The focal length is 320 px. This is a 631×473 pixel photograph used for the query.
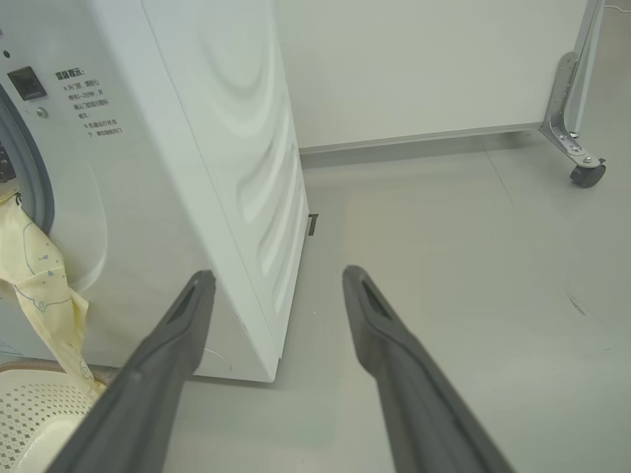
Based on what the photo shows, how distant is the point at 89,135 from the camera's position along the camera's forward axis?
0.722 feet

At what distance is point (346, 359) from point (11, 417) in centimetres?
54.9

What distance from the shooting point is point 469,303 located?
0.59 metres

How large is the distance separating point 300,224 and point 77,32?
1.840ft

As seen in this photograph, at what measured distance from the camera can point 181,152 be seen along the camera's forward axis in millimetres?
254

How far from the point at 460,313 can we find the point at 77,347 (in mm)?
582

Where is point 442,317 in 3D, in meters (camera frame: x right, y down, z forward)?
(0.213, 0.138, 0.573)

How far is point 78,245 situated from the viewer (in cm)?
33.8

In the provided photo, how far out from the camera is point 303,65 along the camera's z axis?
781mm

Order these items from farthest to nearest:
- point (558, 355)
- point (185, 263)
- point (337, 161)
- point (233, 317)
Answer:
point (337, 161), point (558, 355), point (233, 317), point (185, 263)

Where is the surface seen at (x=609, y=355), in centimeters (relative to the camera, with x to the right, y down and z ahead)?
(42.9, 17.5, 49.8)

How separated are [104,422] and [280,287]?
1.594 ft

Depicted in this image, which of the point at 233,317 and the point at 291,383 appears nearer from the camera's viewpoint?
the point at 233,317

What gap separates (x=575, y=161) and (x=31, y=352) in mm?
1192

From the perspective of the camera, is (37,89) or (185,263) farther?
(185,263)

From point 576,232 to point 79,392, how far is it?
0.94 meters

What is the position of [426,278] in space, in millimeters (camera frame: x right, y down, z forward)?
(210, 80, 640)

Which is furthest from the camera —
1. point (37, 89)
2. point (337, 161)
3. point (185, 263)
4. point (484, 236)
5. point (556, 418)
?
point (337, 161)

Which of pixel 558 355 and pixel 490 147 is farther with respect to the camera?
pixel 490 147

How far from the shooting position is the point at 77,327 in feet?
1.23

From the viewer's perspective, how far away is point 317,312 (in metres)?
0.61

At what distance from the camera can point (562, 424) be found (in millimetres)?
437

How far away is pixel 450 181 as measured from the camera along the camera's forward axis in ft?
2.81
